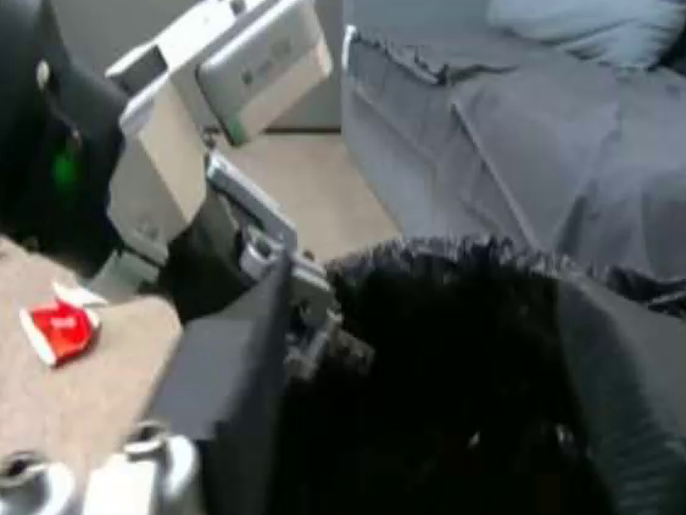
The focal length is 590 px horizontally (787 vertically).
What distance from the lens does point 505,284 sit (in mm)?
243

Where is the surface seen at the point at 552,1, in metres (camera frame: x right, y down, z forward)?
(0.478, -0.434, 1.363)

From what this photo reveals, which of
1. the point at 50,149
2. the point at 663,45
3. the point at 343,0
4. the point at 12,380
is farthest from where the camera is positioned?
the point at 343,0

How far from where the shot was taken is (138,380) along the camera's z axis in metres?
0.865

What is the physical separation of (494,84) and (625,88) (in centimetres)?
23.4

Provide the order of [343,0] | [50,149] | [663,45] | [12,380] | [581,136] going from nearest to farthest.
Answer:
[50,149], [581,136], [12,380], [663,45], [343,0]

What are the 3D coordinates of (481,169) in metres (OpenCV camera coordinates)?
(0.190, -0.088, 0.814)

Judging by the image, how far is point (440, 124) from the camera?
37.65 inches

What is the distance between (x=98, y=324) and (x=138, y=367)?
148 mm

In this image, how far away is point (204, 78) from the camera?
21.3 cm

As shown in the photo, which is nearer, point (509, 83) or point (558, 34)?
point (509, 83)

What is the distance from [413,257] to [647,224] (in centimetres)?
43.5

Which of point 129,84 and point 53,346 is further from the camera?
point 53,346

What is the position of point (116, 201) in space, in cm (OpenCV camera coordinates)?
(-7.4, -1.3, 20.5)

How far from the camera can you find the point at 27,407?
0.811 m

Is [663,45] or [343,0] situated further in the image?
[343,0]

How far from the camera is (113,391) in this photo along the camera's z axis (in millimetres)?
844

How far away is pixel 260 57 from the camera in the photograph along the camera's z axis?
216mm

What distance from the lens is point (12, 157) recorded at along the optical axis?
0.190 m

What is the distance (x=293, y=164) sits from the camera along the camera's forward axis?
1.838 meters

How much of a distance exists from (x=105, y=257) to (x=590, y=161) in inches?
21.61

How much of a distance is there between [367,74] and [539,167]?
800 millimetres

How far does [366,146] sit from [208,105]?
1428mm
